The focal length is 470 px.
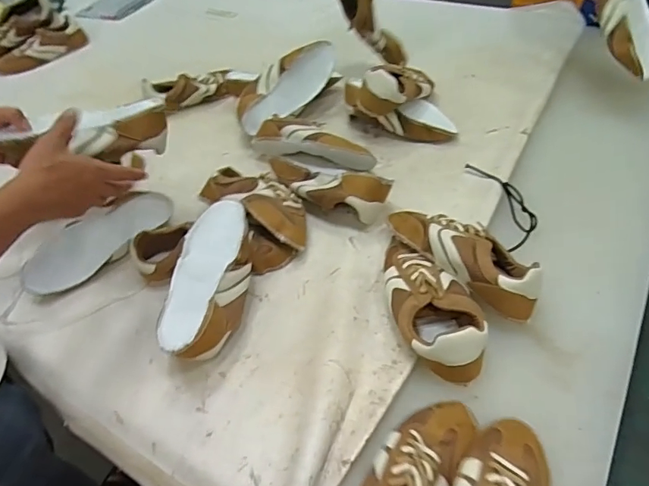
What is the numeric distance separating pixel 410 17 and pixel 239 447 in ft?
3.27

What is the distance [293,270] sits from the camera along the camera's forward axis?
73.7 cm

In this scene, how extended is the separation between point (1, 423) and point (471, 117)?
3.025ft

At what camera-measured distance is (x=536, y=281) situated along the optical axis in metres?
0.58

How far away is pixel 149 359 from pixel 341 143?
0.47 meters

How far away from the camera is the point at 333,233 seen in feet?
2.54

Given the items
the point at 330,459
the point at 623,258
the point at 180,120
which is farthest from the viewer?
the point at 180,120

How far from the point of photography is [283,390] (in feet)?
1.96

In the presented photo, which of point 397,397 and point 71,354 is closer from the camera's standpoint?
point 397,397

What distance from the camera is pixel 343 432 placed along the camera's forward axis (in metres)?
0.55

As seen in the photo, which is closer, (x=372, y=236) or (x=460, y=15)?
(x=372, y=236)

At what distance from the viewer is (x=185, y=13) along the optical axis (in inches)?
60.39

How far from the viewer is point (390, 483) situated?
0.45m

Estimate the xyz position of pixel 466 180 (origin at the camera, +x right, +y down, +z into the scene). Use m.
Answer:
(0.243, -0.107, 0.808)

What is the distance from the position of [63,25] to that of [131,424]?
4.181 ft

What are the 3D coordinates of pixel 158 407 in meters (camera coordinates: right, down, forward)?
(-0.210, 0.208, 0.595)

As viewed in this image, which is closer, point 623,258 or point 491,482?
point 491,482

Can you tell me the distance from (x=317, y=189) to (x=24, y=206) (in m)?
0.41

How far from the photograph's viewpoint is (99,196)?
61.7 centimetres

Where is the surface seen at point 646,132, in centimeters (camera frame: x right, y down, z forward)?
(59.8, -20.5, 87.7)

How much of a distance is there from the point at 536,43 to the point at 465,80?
232 millimetres

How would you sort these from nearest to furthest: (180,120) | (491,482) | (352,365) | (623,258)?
(491,482), (352,365), (623,258), (180,120)

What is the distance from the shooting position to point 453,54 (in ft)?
3.59
